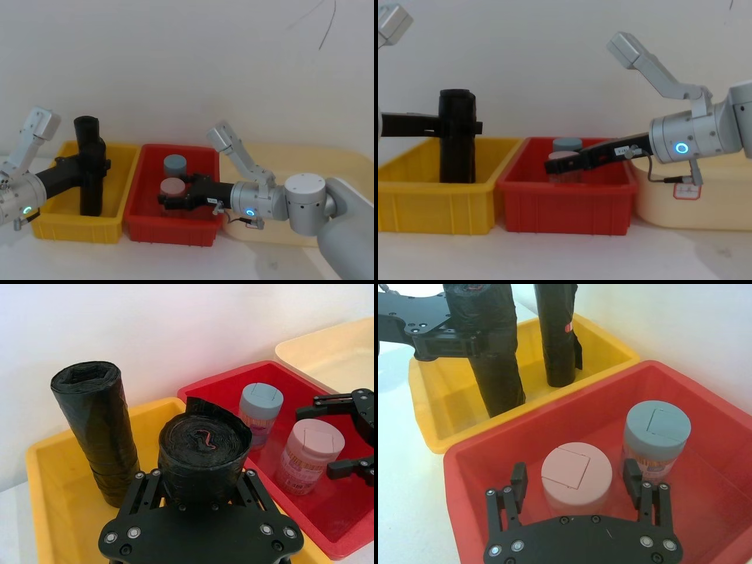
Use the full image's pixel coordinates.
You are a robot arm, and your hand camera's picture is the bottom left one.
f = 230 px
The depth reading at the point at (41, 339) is 21 centimetres.
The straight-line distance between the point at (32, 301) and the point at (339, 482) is 38 centimetres.
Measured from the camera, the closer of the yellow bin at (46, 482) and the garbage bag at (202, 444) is the garbage bag.
